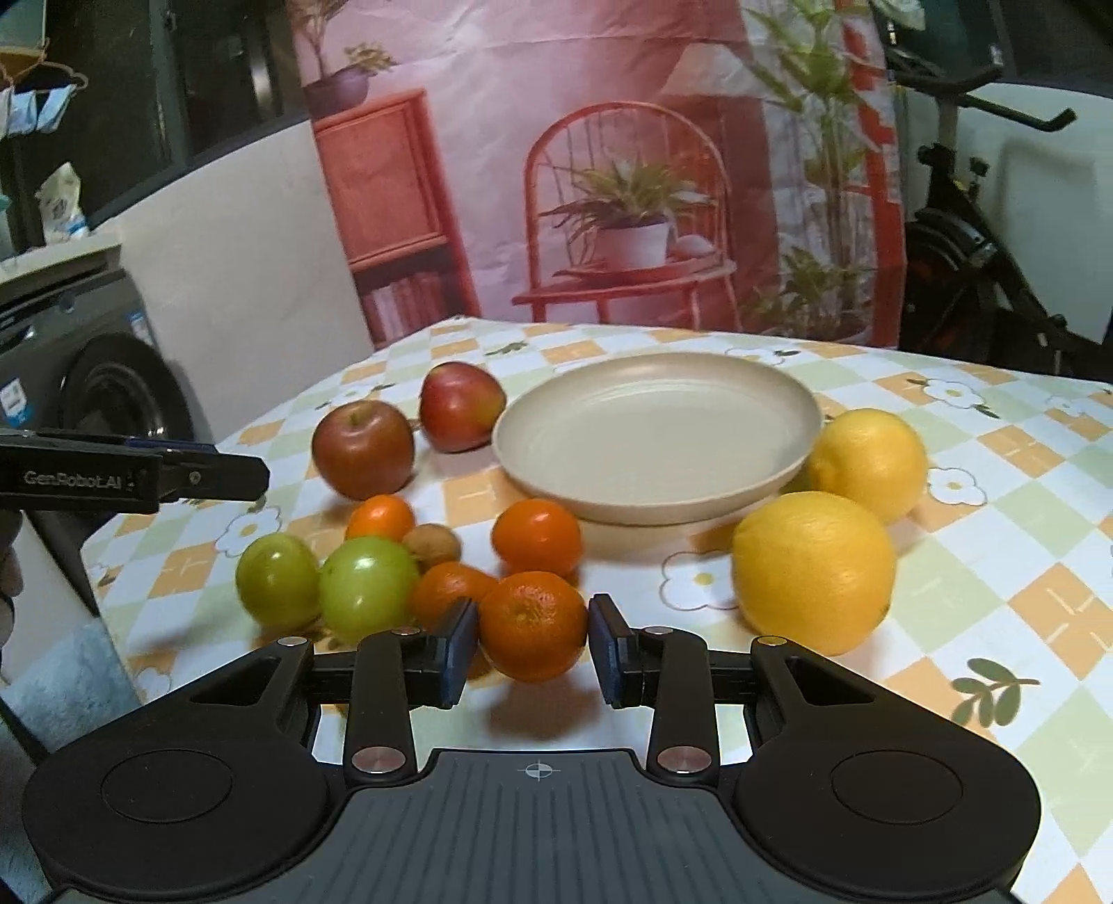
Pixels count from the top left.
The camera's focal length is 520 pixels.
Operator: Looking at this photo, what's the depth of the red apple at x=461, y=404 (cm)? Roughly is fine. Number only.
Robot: 32
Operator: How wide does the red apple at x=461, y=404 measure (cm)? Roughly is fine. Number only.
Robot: 6
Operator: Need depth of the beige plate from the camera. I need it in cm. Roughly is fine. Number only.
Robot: 32
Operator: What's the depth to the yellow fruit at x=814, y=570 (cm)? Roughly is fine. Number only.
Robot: 15
